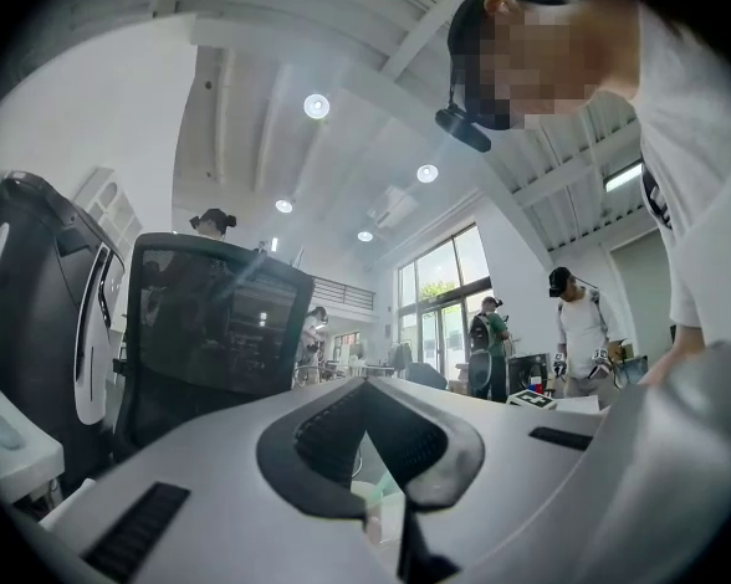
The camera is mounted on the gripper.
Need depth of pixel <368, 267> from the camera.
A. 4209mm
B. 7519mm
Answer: B.
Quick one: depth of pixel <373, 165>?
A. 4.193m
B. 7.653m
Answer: A.
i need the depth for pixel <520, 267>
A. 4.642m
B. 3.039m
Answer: B.
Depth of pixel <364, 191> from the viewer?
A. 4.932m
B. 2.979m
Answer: A.
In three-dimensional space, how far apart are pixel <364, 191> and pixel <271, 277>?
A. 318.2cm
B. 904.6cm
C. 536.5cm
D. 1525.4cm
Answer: C.
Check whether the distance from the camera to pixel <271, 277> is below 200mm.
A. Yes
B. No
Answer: B.
